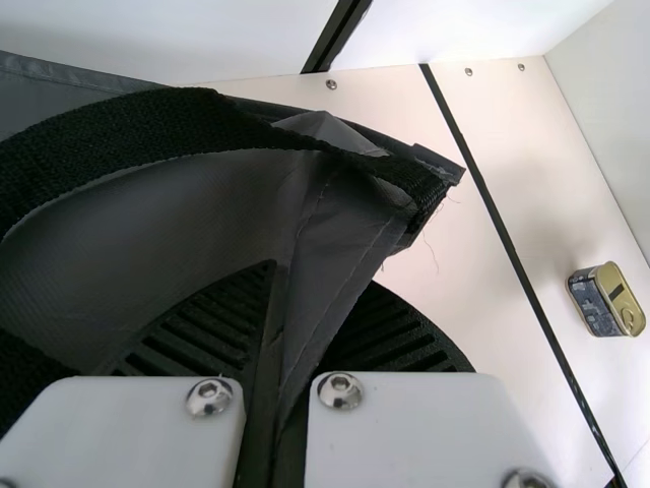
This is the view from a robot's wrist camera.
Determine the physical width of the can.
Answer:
2.7 inches
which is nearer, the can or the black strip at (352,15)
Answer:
The black strip
